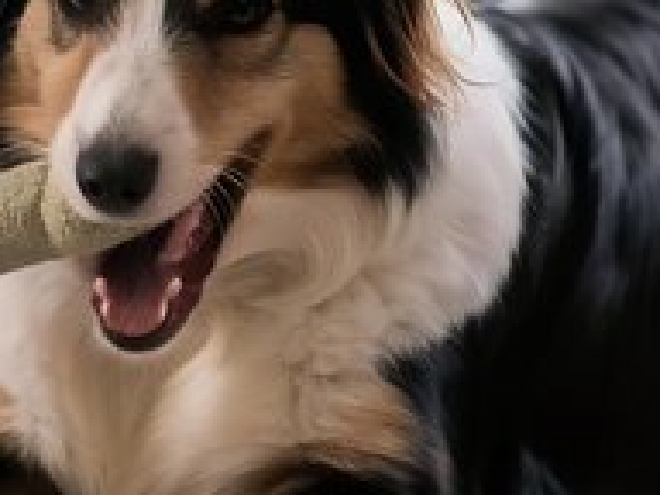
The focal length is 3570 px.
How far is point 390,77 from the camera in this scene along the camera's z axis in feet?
9.05

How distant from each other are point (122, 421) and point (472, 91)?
39cm

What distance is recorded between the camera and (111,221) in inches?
103

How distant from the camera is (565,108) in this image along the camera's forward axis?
3048 millimetres

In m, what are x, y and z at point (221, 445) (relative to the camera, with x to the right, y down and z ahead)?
(-0.09, 0.16, 2.81)

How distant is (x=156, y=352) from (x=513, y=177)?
35 centimetres

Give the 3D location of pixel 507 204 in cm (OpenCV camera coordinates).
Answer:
(14, -3, 289)

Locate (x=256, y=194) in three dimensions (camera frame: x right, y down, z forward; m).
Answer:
(-0.06, -0.04, 2.74)

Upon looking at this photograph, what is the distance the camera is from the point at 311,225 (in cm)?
278

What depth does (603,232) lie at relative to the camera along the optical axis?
304cm

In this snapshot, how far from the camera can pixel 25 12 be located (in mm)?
2742

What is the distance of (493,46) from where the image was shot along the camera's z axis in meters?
2.97

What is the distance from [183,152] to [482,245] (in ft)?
1.15

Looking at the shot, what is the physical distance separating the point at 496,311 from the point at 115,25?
17.3 inches

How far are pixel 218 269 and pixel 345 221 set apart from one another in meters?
0.11

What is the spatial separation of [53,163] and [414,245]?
33 centimetres

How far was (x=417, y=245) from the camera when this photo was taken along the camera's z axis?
9.30ft

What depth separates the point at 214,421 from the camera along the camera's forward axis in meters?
2.81
